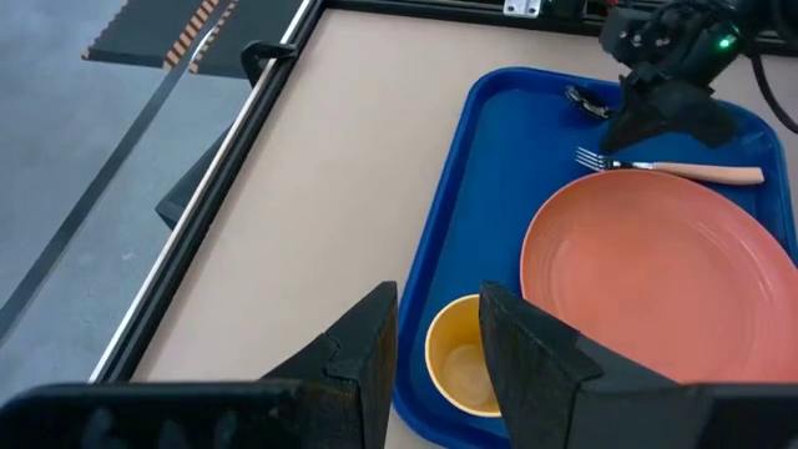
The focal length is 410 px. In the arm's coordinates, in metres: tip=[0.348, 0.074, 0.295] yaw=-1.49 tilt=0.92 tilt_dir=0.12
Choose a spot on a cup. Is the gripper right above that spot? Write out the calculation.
Cup: at (468, 362)
Going straight down, the gripper lands at: (435, 426)
Offset right in the picture ≈ 0.032 m
Offset up in the picture ≈ 0.054 m
Picture right, in the arm's axes = (cos(yaw), sin(yaw)) = (cos(-1.49), sin(-1.49)) = (0.081, -0.997)
Picture up, in the arm's axes = (-sin(yaw), cos(yaw)) = (0.997, 0.081)
Move = offset right × picture right + offset up × picture up = 0.032 × (0.081, -0.997) + 0.054 × (0.997, 0.081) = (0.056, -0.028) m
Goal = tip + move = (0.348, 0.074) + (0.056, -0.028) = (0.404, 0.046) m
Distance to move = √(0.056² + (-0.028)²) = 0.063 m
Lined up (within 0.02 m)? 0.063 ≥ 0.02, so no
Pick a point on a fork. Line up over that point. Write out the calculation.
Fork: at (675, 167)
Going straight down, the gripper lands at: (435, 426)
Offset right in the picture ≈ 0.274 m
Offset up in the picture ≈ 0.250 m
Picture right, in the arm's axes = (cos(yaw), sin(yaw)) = (cos(-1.49), sin(-1.49)) = (0.081, -0.997)
Picture up, in the arm's axes = (-sin(yaw), cos(yaw)) = (0.997, 0.081)
Move = offset right × picture right + offset up × picture up = 0.274 × (0.081, -0.997) + 0.250 × (0.997, 0.081) = (0.271, -0.253) m
Goal = tip + move = (0.348, 0.074) + (0.271, -0.253) = (0.619, -0.179) m
Distance to move = √(0.271² + (-0.253)²) = 0.371 m
Lined up before moving (within 0.02 m)? 0.371 ≥ 0.02, so no
